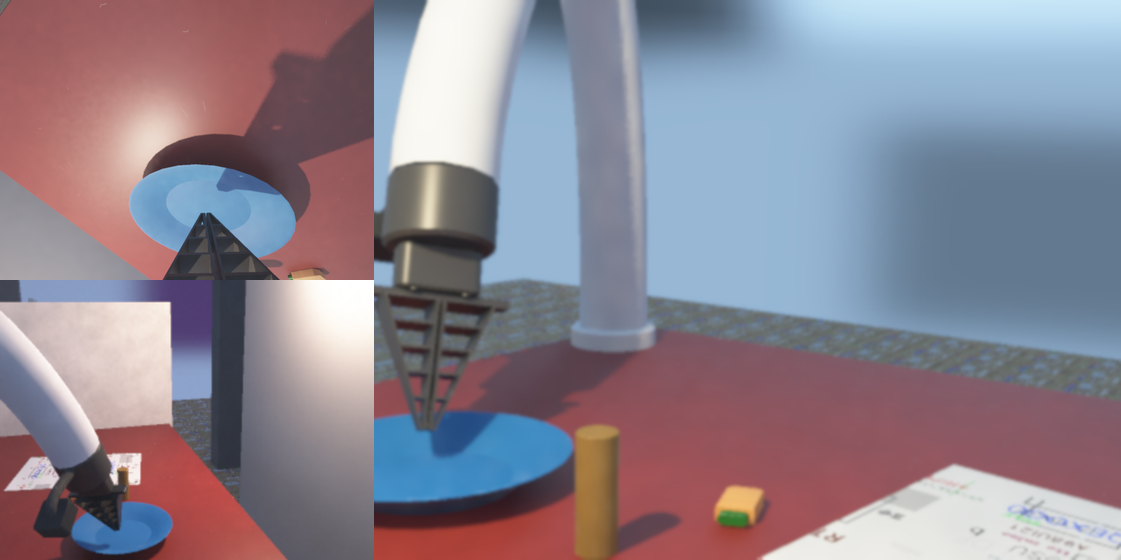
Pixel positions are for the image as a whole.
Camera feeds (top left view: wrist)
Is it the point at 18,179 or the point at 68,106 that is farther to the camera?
the point at 18,179

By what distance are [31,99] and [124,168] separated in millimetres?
105

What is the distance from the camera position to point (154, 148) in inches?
6.52

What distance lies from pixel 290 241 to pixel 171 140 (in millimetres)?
198

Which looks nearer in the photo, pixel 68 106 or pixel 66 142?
pixel 68 106

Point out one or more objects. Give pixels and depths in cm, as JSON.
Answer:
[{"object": "plate", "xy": [218, 194], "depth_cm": 18.2}, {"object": "plug", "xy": [307, 274], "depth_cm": 24.1}]

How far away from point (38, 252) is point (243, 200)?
577 millimetres

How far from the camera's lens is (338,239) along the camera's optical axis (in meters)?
0.20

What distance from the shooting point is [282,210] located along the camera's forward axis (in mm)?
157

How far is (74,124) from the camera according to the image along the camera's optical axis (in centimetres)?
16.7

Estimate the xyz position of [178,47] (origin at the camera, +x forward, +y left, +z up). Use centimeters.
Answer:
(11.3, 0.6, 6.0)

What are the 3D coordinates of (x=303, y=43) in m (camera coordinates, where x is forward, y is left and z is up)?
(0.101, -0.068, 0.056)

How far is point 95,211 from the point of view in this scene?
254 mm

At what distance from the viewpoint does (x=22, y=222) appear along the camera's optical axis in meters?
0.45

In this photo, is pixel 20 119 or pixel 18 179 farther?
pixel 18 179

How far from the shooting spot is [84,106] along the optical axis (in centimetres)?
15.2

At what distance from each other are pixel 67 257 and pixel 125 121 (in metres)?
0.59

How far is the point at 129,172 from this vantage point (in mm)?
192
